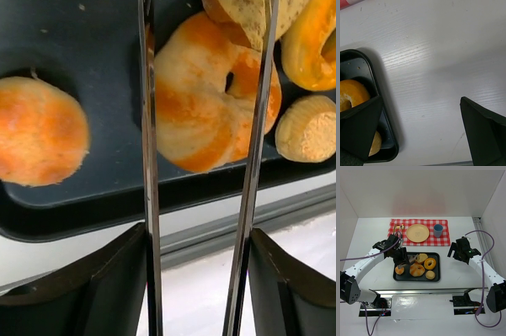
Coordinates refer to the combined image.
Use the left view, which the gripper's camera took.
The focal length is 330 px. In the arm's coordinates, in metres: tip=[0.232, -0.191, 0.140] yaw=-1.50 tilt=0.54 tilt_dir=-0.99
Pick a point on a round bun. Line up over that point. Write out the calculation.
Round bun: at (25, 131)
Where the gripper would land: (121, 125)
Offset right in the image ≈ -0.059 m
Offset up in the image ≈ 0.024 m
Image right, in the arm's axes = (cos(yaw), sin(yaw)) = (cos(-1.50), sin(-1.50)) = (0.071, -0.997)
Image up, in the arm's axes = (-sin(yaw), cos(yaw)) = (0.997, 0.071)
Move = offset right × image right + offset up × image up = -0.059 × (0.071, -0.997) + 0.024 × (0.997, 0.071) = (0.020, 0.061) m
Target = tip + move = (0.232, -0.191) + (0.020, 0.061) = (0.252, -0.130) m
Distance to move = √(0.020² + 0.061²) = 0.064 m
Lined up before moving (within 0.02 m)? 0.064 ≥ 0.02, so no
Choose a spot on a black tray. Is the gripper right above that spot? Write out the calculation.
Black tray: at (76, 211)
Where the gripper would land: (121, 125)
Offset right in the image ≈ -0.046 m
Offset up in the image ≈ -0.060 m
Image right, in the arm's axes = (cos(yaw), sin(yaw)) = (cos(-1.50), sin(-1.50)) = (0.071, -0.997)
Image up, in the arm's axes = (-sin(yaw), cos(yaw)) = (0.997, 0.071)
Move = offset right × image right + offset up × image up = -0.046 × (0.071, -0.997) + (-0.060) × (0.997, 0.071) = (-0.063, 0.042) m
Target = tip + move = (0.232, -0.191) + (-0.063, 0.042) = (0.169, -0.149) m
Distance to move = √((-0.063)² + 0.042²) = 0.076 m
Lined up (within 0.02 m)? 0.076 ≥ 0.02, so no
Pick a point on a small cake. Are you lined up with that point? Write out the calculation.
Small cake: at (310, 128)
Where the gripper would land: (121, 125)
Offset right in the image ≈ 0.148 m
Offset up in the image ≈ -0.018 m
Image right, in the arm's axes = (cos(yaw), sin(yaw)) = (cos(-1.50), sin(-1.50)) = (0.071, -0.997)
Image up, in the arm's axes = (-sin(yaw), cos(yaw)) = (0.997, 0.071)
Move = offset right × image right + offset up × image up = 0.148 × (0.071, -0.997) + (-0.018) × (0.997, 0.071) = (-0.007, -0.149) m
Target = tip + move = (0.232, -0.191) + (-0.007, -0.149) = (0.225, -0.340) m
Distance to move = √((-0.007)² + (-0.149)²) = 0.149 m
Lined up (within 0.02 m)? 0.149 ≥ 0.02, so no
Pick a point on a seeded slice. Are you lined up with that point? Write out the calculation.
Seeded slice: at (290, 2)
Where the gripper would land: (121, 125)
Offset right in the image ≈ 0.108 m
Offset up in the image ≈ 0.078 m
Image right, in the arm's axes = (cos(yaw), sin(yaw)) = (cos(-1.50), sin(-1.50)) = (0.071, -0.997)
Image up, in the arm's axes = (-sin(yaw), cos(yaw)) = (0.997, 0.071)
Move = offset right × image right + offset up × image up = 0.108 × (0.071, -0.997) + 0.078 × (0.997, 0.071) = (0.085, -0.102) m
Target = tip + move = (0.232, -0.191) + (0.085, -0.102) = (0.317, -0.293) m
Distance to move = √(0.085² + (-0.102)²) = 0.133 m
Lined up (within 0.02 m)? 0.133 ≥ 0.02, so no
